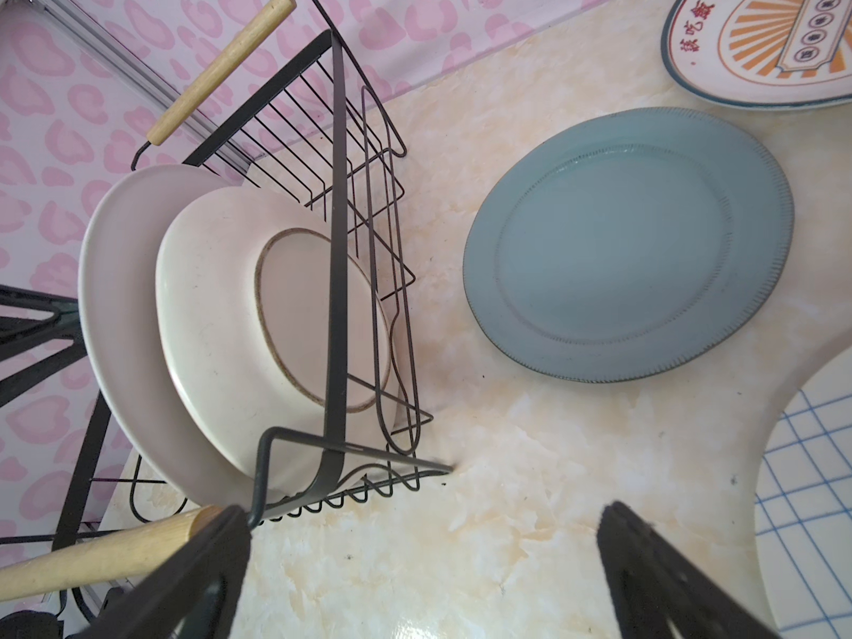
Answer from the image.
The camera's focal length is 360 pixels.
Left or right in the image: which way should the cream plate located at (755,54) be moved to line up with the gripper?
Left
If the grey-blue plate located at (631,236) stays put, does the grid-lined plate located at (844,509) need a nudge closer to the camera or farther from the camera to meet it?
Farther
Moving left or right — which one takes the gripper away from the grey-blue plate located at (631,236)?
Left
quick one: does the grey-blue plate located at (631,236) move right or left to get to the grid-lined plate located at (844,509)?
Right
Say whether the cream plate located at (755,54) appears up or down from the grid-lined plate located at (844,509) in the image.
Up
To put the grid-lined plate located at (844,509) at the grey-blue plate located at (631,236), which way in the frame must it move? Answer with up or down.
Up
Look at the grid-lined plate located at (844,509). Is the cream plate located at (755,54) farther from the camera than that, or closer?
Farther
